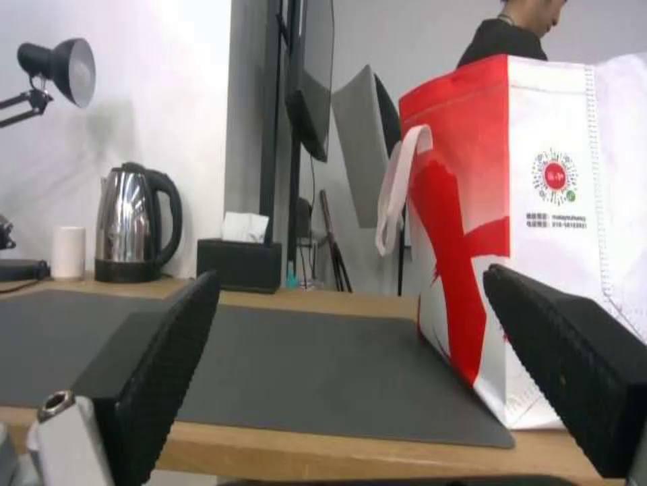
pixel (449, 147) camera depth: 38 cm
sensor-to-pixel (582, 87) distance: 34 cm
camera-to-pixel (231, 232) distance: 91 cm
pixel (524, 406) distance from viewpoint: 33 cm
pixel (375, 185) observed depth: 195 cm
sensor-to-pixel (135, 128) distance: 97 cm
measured depth of pixel (280, 68): 109 cm
